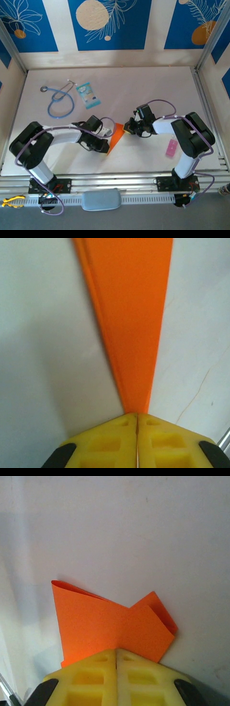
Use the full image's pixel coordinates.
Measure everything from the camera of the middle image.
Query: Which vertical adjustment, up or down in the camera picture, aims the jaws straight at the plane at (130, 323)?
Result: Up.
